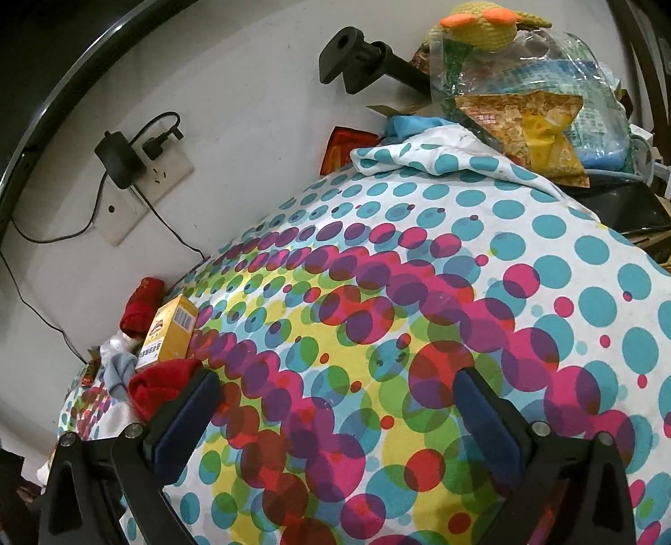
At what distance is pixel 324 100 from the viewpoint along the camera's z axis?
317 millimetres

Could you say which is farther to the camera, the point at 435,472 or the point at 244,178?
the point at 244,178

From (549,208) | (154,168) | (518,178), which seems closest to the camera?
(549,208)

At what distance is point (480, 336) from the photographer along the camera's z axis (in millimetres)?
121

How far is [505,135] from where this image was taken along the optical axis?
181 mm

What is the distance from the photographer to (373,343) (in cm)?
15.0

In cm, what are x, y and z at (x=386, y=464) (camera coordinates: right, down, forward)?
(2.3, 8.4, 9.9)

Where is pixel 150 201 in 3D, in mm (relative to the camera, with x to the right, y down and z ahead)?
(-251, -101, 306)

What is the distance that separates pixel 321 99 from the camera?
315mm

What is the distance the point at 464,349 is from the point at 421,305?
0.127 feet

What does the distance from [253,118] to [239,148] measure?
42mm

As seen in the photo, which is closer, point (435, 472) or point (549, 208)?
point (435, 472)

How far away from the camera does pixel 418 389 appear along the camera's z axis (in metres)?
0.119

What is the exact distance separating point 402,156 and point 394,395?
0.215m

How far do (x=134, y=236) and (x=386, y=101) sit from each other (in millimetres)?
412

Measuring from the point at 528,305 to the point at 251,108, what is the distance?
354 millimetres

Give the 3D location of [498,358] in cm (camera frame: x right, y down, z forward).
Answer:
(7.7, 3.9, 10.8)

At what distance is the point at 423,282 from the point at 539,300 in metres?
0.072

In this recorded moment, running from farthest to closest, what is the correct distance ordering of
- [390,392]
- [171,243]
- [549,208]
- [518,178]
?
[171,243]
[518,178]
[549,208]
[390,392]

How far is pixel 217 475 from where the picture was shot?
12.9 cm

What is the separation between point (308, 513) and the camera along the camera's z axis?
0.309 ft

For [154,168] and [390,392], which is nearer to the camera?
[390,392]

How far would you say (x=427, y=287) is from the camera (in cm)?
15.9
